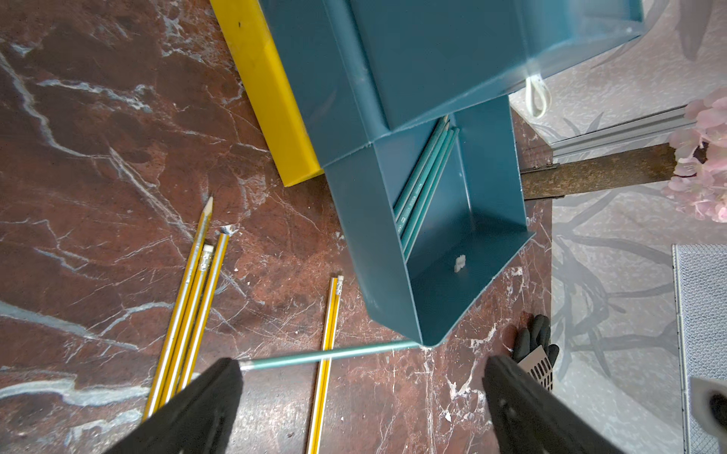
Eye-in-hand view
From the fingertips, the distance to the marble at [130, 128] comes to 22.5 centimetres.
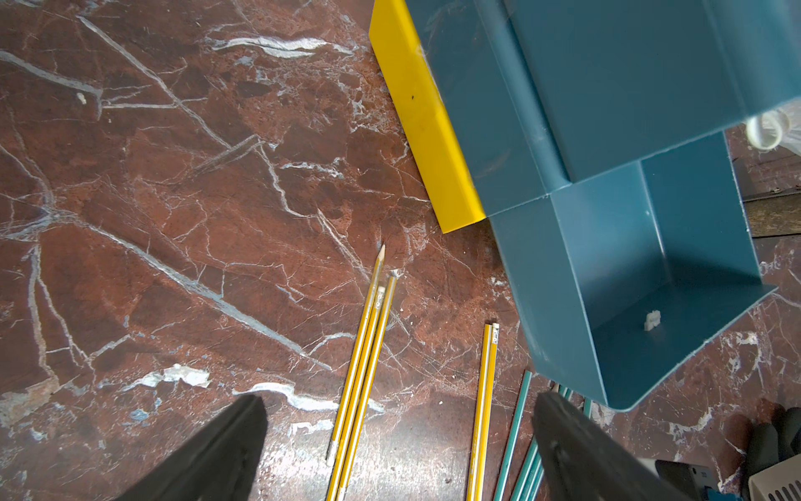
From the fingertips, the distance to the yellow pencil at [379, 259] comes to 17.4 centimetres.
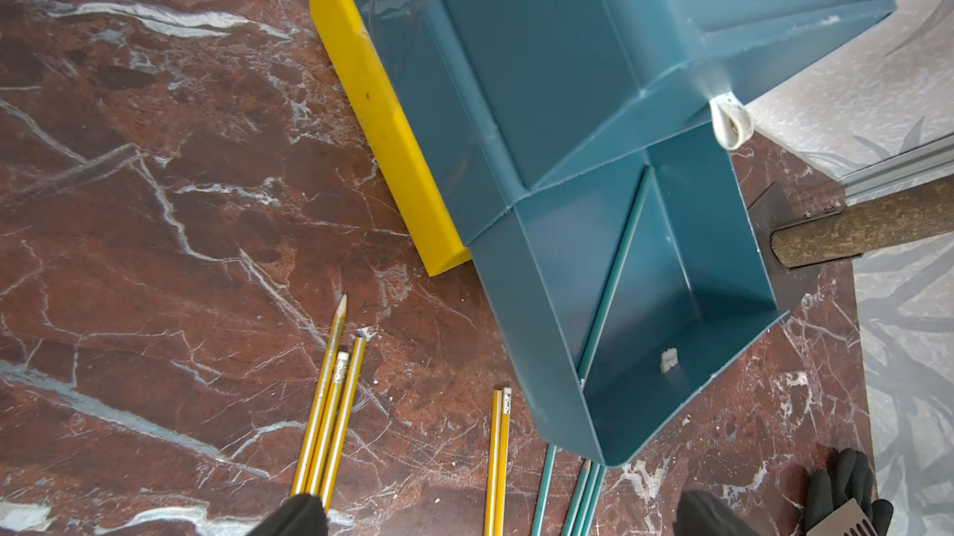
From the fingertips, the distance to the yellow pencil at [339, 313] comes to 19.6 centimetres.
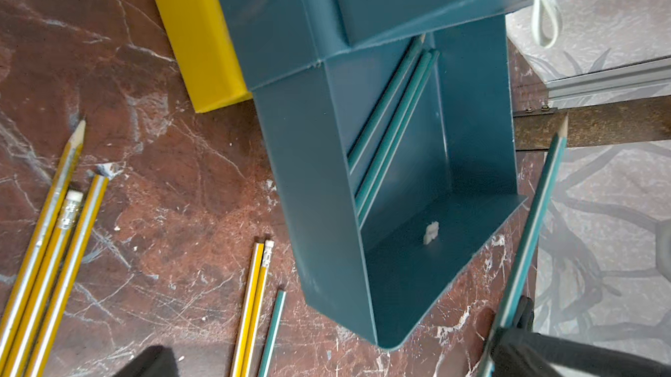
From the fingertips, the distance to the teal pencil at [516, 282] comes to 11.6 centimetres.
